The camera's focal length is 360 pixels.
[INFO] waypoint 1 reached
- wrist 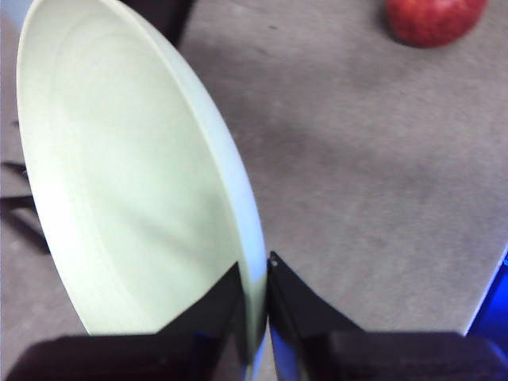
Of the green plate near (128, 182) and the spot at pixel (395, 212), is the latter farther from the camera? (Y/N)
Y.
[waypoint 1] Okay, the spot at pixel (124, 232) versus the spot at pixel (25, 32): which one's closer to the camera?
The spot at pixel (25, 32).
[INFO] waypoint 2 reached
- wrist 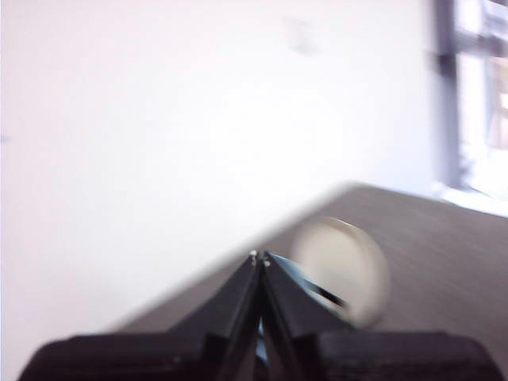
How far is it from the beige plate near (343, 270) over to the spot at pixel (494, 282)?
Roughly 11.7 inches.
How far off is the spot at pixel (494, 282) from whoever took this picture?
Roughly 28.0 inches.
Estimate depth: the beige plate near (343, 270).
Roughly 28.4 inches.
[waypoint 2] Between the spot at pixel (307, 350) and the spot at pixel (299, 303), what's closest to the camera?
The spot at pixel (307, 350).
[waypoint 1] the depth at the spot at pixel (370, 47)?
Roughly 12.0 inches.
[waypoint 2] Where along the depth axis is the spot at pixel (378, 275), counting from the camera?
Roughly 31.6 inches.
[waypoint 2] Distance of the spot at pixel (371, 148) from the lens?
Roughly 52.6 inches.
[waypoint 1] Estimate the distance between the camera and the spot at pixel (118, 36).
Roughly 5.6 inches.
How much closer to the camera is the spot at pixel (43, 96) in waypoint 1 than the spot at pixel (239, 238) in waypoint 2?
33.2 inches.
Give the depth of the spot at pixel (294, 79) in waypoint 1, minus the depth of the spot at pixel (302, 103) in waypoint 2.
-28.7 inches.
